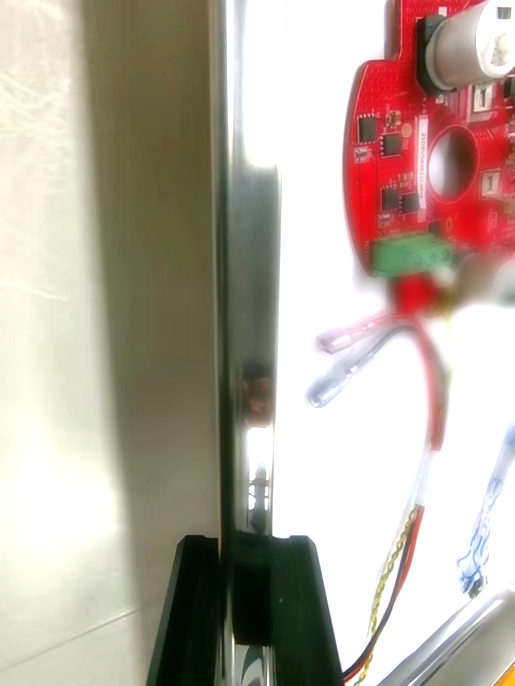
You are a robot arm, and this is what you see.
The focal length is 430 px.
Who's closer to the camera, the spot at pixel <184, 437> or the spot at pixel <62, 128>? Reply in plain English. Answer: Should be the spot at pixel <62, 128>.
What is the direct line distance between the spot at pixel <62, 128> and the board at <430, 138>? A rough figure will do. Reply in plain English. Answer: It comes to 11 cm.
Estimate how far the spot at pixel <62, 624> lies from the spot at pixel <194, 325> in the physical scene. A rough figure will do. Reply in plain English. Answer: Somewhere around 9 cm.
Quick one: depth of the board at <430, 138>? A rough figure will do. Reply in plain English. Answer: The camera is 14 cm from the board at <430, 138>.
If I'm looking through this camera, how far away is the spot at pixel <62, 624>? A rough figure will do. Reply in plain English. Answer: It's roughly 11 cm from the lens.
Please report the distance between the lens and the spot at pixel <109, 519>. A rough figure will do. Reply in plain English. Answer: Depth: 11 cm.
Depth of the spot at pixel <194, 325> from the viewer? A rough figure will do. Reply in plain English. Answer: The depth is 11 cm.
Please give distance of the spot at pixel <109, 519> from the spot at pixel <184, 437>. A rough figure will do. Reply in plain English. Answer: Somewhere around 3 cm.
